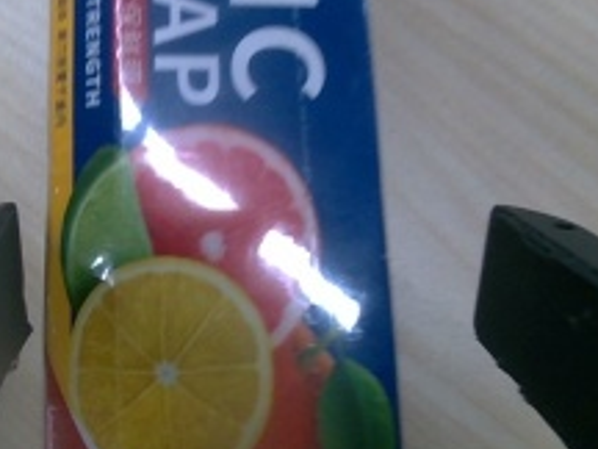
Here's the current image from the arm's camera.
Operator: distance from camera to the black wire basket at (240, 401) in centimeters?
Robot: This photo doesn't show any black wire basket.
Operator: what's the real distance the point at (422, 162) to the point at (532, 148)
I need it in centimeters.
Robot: Approximately 2.7 cm
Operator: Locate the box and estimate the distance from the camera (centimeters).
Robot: (220, 145), 8.6 cm
